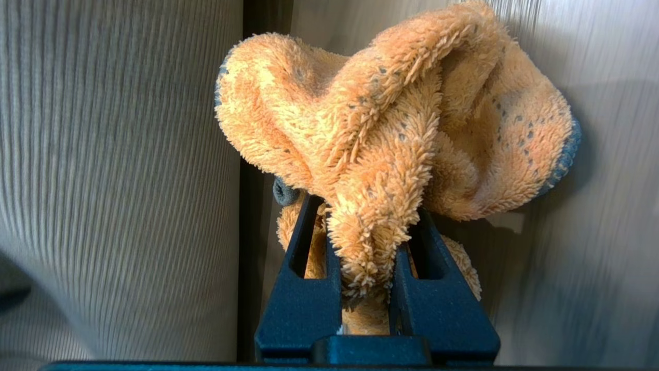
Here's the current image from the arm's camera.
[request] Is point (543,73) more in the foreground than point (70,121)?
[reply] Yes
[request] How much farther into the scene does point (224,227) lie than point (110,155), in inches?
[reply] 2.2
[request] Under 6 in from the camera, point (550,28)?
[reply] Yes
[request] Is point (124,100) at less than 4 in from the camera?
[reply] No
[request] If I'm looking through this camera, how far away is point (223,212), in inches?
[reply] 7.7
